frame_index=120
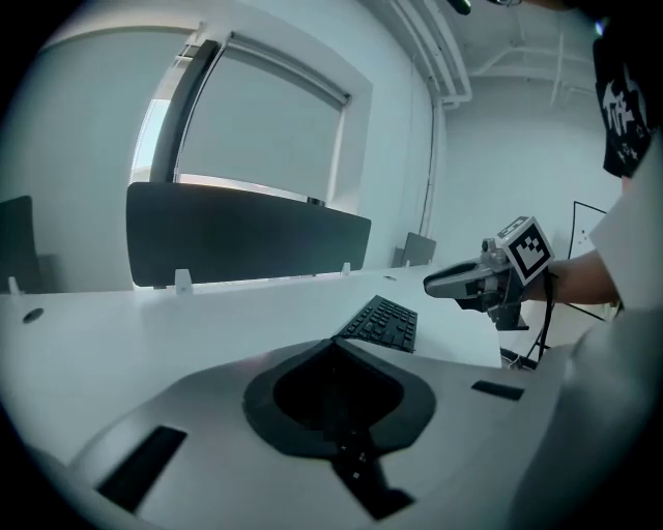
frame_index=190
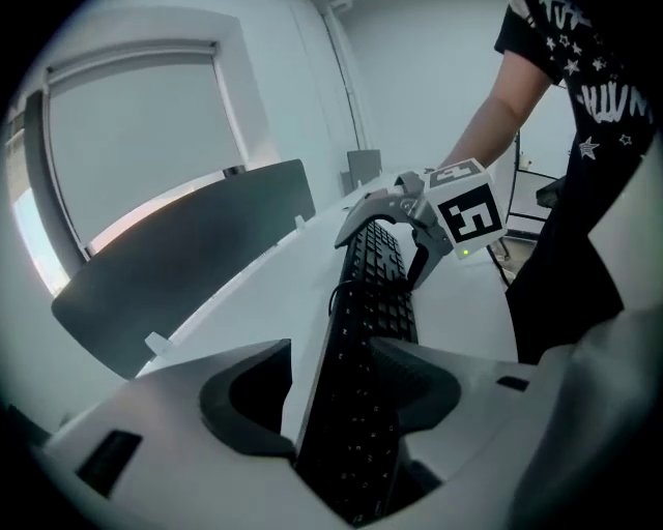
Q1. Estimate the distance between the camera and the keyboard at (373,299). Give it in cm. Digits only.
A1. 17.4

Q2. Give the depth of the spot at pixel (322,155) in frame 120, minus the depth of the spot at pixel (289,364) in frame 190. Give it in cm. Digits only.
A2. 62.4

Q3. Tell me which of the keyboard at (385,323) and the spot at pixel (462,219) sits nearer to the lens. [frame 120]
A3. keyboard at (385,323)

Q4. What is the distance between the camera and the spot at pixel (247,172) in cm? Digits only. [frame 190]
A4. 34.9

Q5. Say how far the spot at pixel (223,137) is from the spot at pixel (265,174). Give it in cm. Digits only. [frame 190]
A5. 37.8

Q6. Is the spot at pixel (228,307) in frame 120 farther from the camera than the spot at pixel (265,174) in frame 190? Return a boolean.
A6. false

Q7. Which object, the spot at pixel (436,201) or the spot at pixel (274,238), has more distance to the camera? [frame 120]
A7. spot at pixel (436,201)

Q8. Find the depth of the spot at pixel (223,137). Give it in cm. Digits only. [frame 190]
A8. 46.0

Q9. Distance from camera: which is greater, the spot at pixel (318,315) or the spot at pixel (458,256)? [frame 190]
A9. spot at pixel (318,315)

